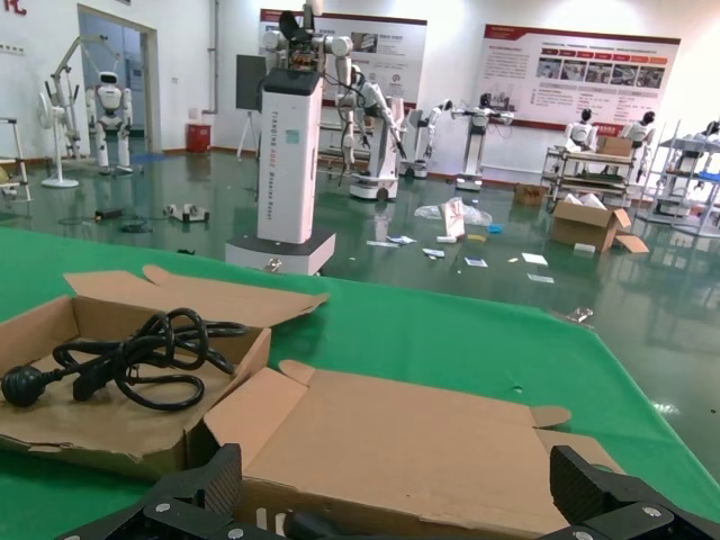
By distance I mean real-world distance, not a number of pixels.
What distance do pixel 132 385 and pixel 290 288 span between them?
343mm

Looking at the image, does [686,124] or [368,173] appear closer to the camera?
[368,173]

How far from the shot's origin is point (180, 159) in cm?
684.1

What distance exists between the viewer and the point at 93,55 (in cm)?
530.0

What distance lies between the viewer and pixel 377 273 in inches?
123.58

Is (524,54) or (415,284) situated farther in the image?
(524,54)

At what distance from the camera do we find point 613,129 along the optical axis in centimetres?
618.6

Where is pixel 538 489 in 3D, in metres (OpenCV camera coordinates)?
(0.133, 0.164, 0.330)

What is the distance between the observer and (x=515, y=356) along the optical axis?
59.3cm

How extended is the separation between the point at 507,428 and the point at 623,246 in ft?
16.220

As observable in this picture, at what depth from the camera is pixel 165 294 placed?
2.087 feet

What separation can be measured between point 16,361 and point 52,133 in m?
5.635

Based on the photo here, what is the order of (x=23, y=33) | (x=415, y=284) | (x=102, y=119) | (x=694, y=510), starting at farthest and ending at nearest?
(x=102, y=119) > (x=23, y=33) > (x=415, y=284) > (x=694, y=510)

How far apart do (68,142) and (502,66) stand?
5.710m

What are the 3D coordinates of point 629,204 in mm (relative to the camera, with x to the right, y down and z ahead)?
(3587, -920, 5873)

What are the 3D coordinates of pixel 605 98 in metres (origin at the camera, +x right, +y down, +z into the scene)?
(3.404, -2.438, 6.106)

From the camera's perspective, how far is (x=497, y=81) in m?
6.266

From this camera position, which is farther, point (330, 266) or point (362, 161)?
point (362, 161)

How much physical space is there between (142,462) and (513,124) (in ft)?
22.605

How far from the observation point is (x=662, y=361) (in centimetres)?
233.1

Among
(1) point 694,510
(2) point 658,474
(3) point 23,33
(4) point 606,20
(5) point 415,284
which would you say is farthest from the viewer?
(4) point 606,20

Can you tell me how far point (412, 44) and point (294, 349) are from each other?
6699mm

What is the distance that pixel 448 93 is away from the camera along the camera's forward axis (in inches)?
252.41
